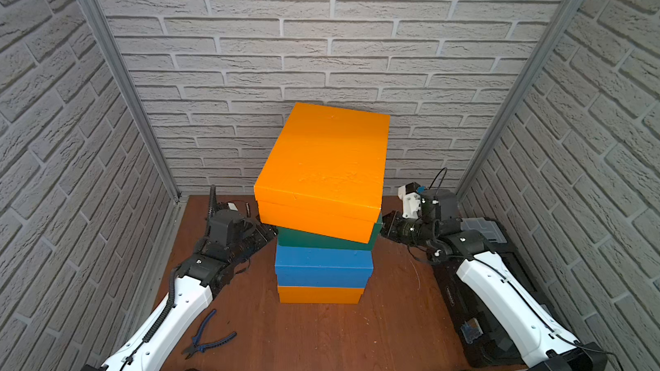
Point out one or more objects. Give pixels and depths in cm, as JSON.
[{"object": "blue handled pliers", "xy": [189, 352], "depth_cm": 83.1}]
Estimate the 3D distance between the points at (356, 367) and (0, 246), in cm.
83.2
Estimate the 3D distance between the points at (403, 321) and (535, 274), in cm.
39.2
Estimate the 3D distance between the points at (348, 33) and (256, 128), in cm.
41.1
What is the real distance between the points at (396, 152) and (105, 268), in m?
1.03
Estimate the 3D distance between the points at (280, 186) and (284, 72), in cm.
48.7
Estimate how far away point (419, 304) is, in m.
0.93
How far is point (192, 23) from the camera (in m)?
0.79
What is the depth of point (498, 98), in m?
0.96
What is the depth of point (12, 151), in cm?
55.4
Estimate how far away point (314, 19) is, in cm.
78.0
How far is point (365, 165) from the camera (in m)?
0.63
